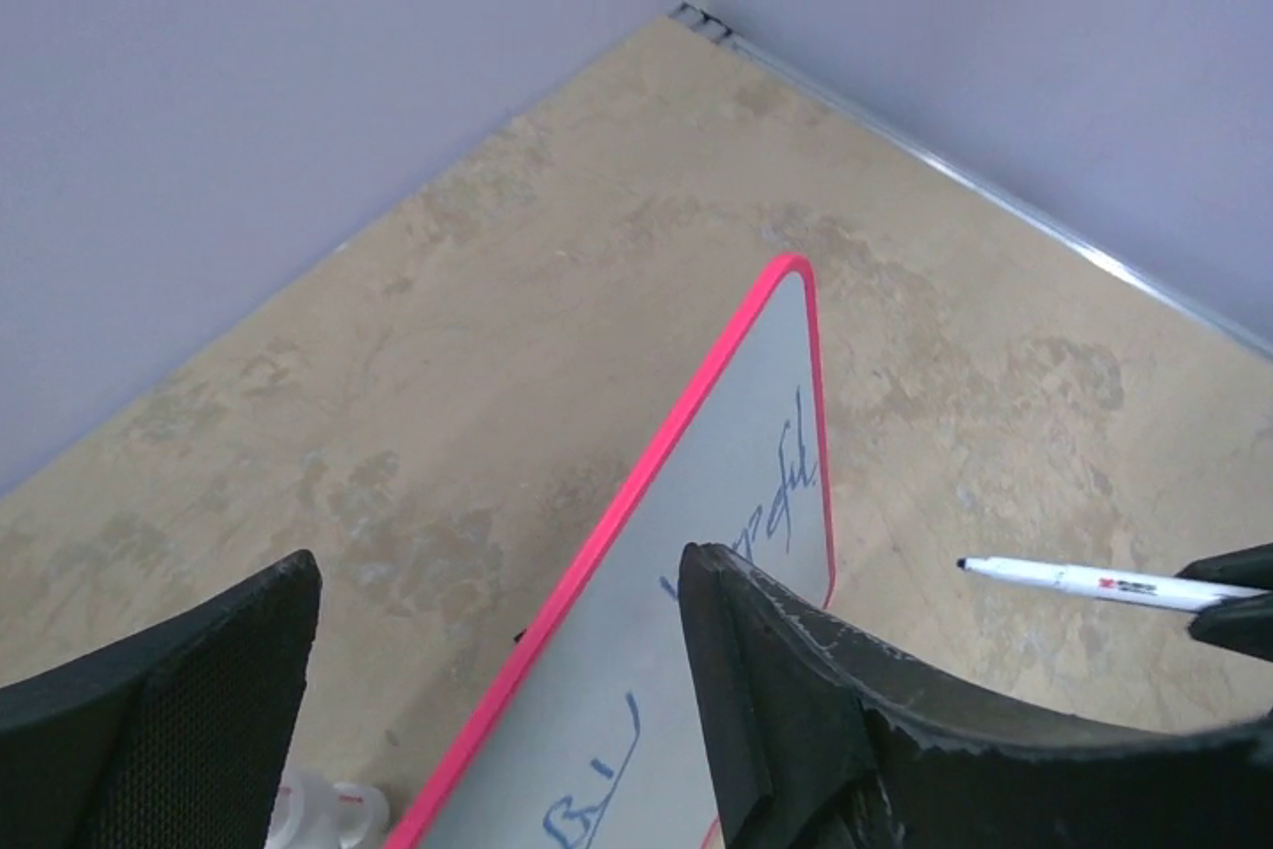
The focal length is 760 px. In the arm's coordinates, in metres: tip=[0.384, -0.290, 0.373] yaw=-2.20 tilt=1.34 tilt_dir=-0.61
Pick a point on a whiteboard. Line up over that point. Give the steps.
Whiteboard: at (575, 766)
Where the gripper would land: (534, 628)
Error right in the image ≈ 0.009 m
Error up in the image ≈ -0.028 m
Image right, in the arm's axes = (cos(yaw), sin(yaw)) = (cos(-2.20), sin(-2.20)) = (-0.589, -0.808)
Image up, in the arm's axes = (-sin(yaw), cos(yaw)) = (0.808, -0.589)
Move = error right × image right + error up × image up = 0.009 × (-0.589, -0.808) + (-0.028) × (0.808, -0.589) = (-0.028, 0.009) m
New position = tip + move = (0.384, -0.290) + (-0.028, 0.009) = (0.356, -0.281) m
Distance to move = √((-0.028)² + 0.009²) = 0.029 m
Lined up before moving (within 0.02 m)? 0.029 ≥ 0.02, so no
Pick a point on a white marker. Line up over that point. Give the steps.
White marker: at (1185, 594)
Where the gripper would land: (534, 628)
Error right in the image ≈ 0.196 m
Error up in the image ≈ 0.016 m
Image right, in the arm's axes = (cos(yaw), sin(yaw)) = (cos(-2.20), sin(-2.20)) = (-0.589, -0.808)
Image up, in the arm's axes = (-sin(yaw), cos(yaw)) = (0.808, -0.589)
Move = error right × image right + error up × image up = 0.196 × (-0.589, -0.808) + 0.016 × (0.808, -0.589) = (-0.103, -0.168) m
New position = tip + move = (0.384, -0.290) + (-0.103, -0.168) = (0.281, -0.458) m
Distance to move = √((-0.103)² + (-0.168)²) = 0.197 m
Lined up before moving (within 0.02 m)? 0.197 ≥ 0.02, so no
